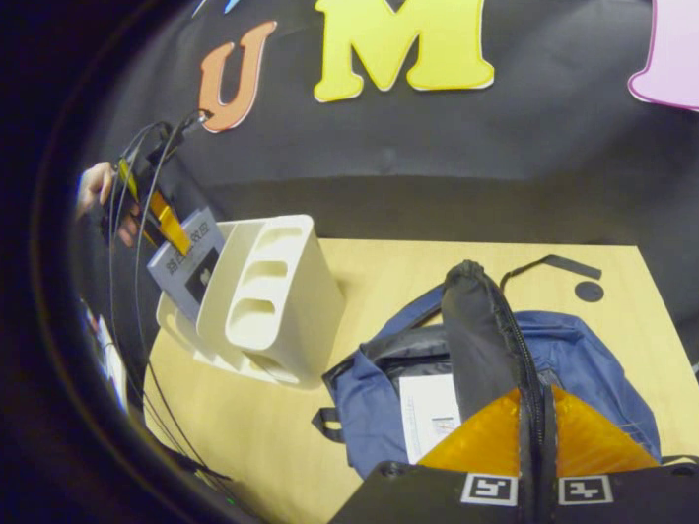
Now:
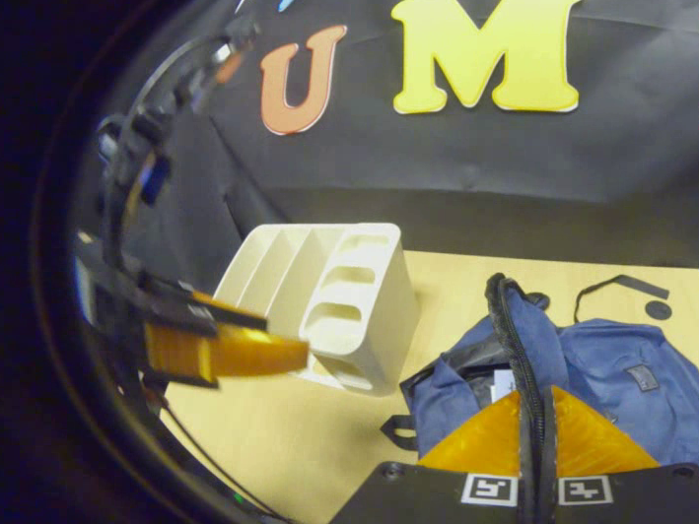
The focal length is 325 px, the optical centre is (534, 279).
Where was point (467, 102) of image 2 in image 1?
[383, 86]
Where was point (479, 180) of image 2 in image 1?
[397, 164]
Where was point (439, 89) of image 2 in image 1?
[355, 74]
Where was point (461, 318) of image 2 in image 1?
[384, 308]
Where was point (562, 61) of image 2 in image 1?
[477, 37]
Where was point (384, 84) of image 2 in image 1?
[305, 74]
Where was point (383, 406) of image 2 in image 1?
[311, 399]
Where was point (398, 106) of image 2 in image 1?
[318, 95]
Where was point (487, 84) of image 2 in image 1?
[402, 66]
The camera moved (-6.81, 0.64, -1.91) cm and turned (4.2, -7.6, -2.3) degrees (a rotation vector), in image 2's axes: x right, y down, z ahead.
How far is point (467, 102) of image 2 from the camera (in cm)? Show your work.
Same point in image 1: (383, 86)
Lens distortion: too large to triangulate
Estimated depth ~ 51.1 cm
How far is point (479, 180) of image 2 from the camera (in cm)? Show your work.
Same point in image 1: (397, 164)
Lens distortion: too large to triangulate
Estimated depth ~ 60.9 cm
